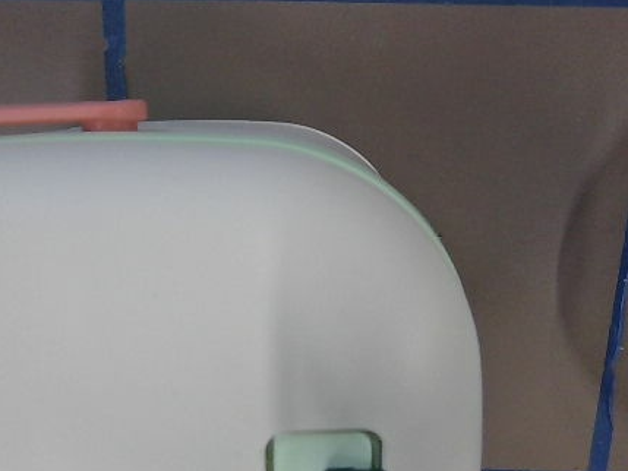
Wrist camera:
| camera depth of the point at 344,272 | 14.8 cm |
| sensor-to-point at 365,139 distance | 31.5 cm |
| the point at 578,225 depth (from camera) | 32.3 cm |
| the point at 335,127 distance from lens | 31.4 cm |
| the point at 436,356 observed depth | 15.5 cm |
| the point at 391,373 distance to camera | 15.1 cm |
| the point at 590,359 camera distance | 33.7 cm |
